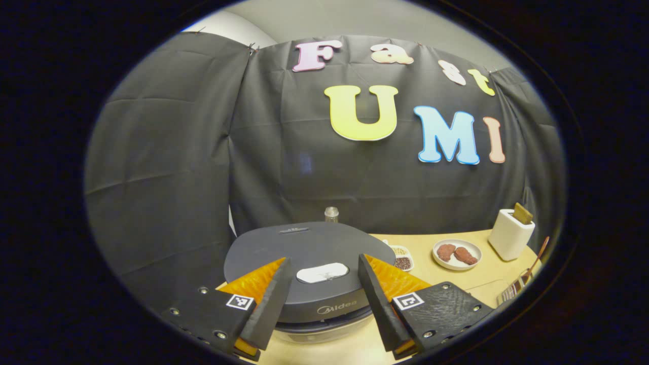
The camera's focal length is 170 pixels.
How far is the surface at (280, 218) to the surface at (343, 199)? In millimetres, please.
344 mm
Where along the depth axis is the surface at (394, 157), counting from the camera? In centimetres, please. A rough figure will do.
65 cm
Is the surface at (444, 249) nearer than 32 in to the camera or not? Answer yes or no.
yes
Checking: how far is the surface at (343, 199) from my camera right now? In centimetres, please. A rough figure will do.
72 cm
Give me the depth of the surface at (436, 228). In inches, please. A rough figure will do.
25 in
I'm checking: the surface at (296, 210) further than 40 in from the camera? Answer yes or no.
no
